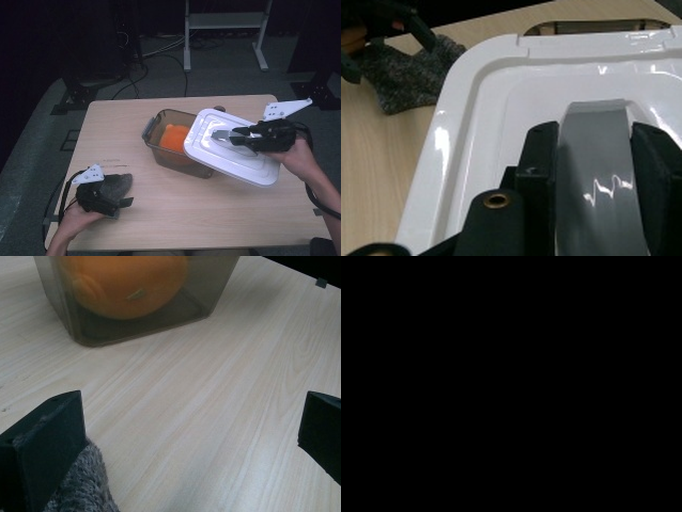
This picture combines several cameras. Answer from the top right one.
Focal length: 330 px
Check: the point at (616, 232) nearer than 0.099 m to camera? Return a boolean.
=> true
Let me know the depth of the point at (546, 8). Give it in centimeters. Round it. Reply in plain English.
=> The camera is separated from the point at (546, 8) by 62 cm.
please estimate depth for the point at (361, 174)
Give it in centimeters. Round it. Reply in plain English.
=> The point at (361, 174) has a depth from the camera of 40 cm.
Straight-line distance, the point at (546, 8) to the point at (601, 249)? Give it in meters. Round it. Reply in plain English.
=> Measured in 3D, the distance from the point at (546, 8) to the point at (601, 249) is 0.61 m.
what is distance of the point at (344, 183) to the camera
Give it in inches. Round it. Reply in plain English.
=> In this image, the depth of the point at (344, 183) is roughly 15 in.
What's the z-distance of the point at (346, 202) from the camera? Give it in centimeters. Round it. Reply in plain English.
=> Relative to the camera, the point at (346, 202) sits at a depth of 37 cm.
